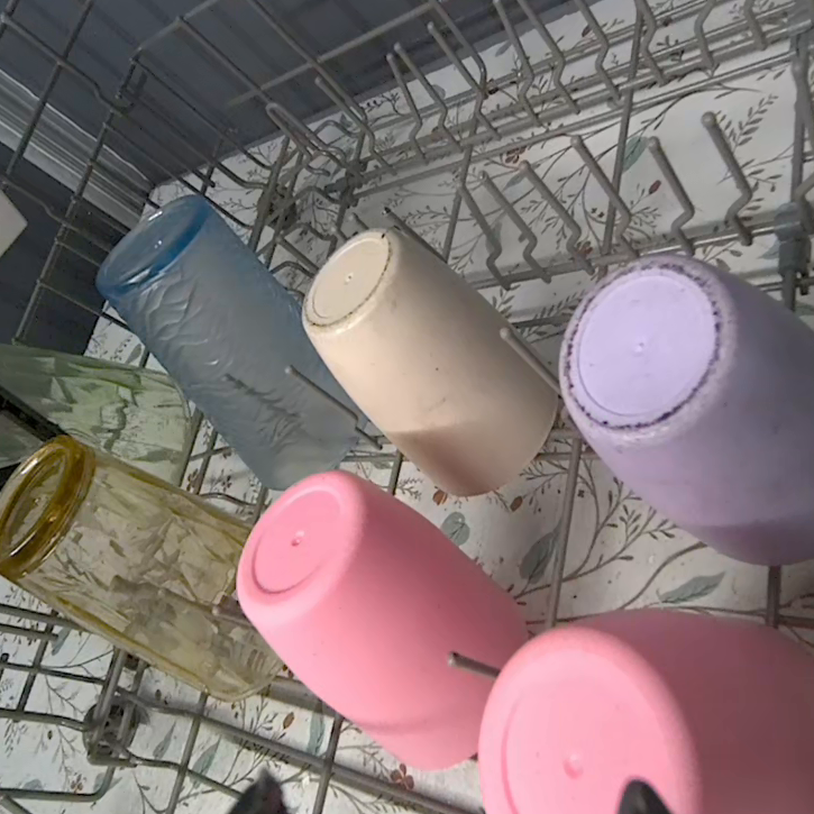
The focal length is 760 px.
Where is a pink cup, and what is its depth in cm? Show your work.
Pixel: (364, 595)
Opposite edges: (317, 694), (448, 540)
Size in pixels = √((448 - 317)² + (694 - 540)²) = 202 px
Physical size ≈ 6.8 cm
Distance from the camera = focal length · physical size / size in pixels = 760 · 6.8 / 202 = 25.6 cm
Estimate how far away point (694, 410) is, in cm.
18.7
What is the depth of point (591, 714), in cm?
17.4
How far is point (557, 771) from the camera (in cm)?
17.6
